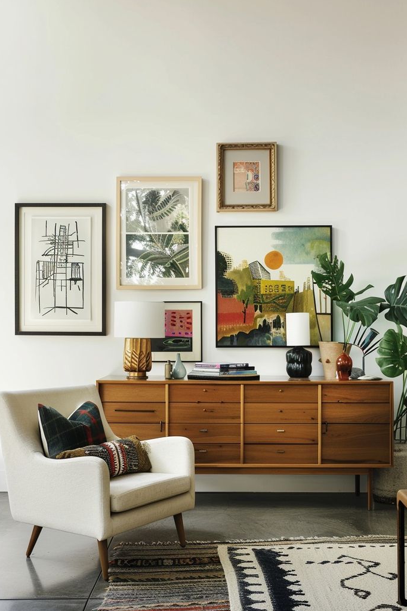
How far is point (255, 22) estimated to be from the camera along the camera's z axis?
14.4 ft

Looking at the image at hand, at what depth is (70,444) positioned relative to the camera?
3013mm

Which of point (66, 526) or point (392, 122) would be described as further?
point (392, 122)

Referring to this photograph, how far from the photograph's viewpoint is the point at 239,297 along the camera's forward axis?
4.32 meters

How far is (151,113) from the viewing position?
14.4 feet

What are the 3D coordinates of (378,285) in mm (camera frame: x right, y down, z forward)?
(1274, -145, 4327)

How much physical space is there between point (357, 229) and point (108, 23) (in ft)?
7.82

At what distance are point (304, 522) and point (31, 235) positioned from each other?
108 inches

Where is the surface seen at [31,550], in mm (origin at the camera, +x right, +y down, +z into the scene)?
(-884, 1258, 3037)

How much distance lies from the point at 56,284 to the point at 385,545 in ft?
9.07

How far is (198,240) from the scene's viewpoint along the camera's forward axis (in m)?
4.33

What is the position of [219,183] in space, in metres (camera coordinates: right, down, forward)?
(0.11, -0.89, 4.31)

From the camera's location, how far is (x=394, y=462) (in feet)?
13.0

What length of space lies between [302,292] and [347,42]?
6.15 ft

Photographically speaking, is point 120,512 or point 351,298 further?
point 351,298

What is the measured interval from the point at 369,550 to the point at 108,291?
8.03 feet

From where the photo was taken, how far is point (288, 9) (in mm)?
4370

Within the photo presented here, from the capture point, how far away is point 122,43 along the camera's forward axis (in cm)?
440

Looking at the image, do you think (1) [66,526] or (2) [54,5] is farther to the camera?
(2) [54,5]

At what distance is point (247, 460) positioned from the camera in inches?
150

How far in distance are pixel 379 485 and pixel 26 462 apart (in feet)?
7.78
